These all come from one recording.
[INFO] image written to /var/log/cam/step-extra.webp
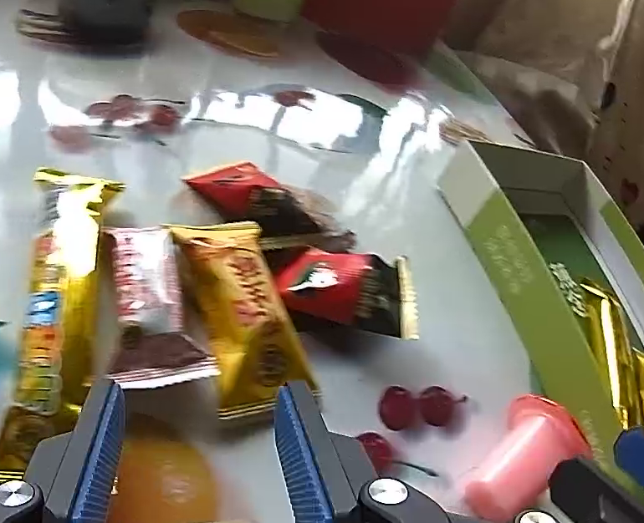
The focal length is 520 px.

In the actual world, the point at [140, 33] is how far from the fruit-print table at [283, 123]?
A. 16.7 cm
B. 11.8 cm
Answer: B.
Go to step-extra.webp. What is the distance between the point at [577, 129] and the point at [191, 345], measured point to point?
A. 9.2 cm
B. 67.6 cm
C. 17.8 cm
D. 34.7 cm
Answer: B.
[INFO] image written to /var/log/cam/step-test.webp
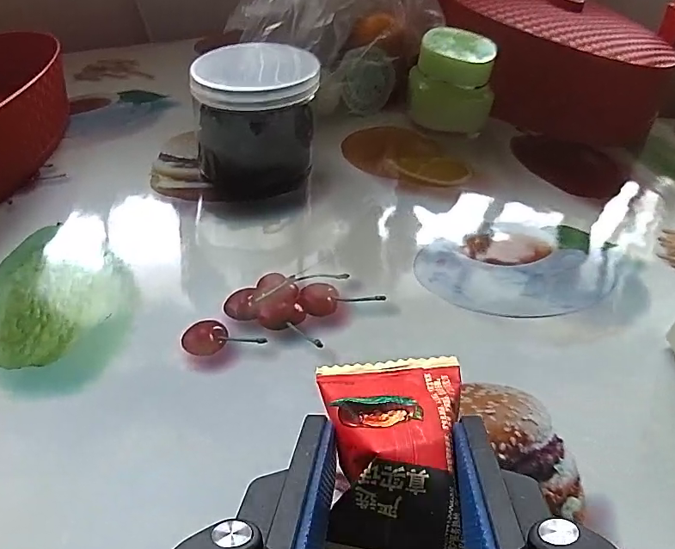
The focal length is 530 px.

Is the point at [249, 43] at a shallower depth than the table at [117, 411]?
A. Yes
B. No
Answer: B.
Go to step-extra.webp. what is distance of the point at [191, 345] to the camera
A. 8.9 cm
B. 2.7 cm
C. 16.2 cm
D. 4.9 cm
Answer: C.
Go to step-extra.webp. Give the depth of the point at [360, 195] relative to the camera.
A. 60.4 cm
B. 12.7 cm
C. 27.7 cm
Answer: C.
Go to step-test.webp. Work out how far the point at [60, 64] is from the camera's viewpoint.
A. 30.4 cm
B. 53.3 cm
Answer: A.
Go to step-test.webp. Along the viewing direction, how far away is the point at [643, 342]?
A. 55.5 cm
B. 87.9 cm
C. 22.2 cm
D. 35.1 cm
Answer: C.
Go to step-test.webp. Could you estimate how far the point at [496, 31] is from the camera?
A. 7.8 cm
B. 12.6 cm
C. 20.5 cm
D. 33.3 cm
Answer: D.
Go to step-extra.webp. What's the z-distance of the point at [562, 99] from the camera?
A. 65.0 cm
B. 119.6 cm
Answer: A.
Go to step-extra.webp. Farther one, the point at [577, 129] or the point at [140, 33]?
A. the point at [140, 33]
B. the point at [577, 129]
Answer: B.
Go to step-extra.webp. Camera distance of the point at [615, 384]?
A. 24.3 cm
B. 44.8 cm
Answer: A.
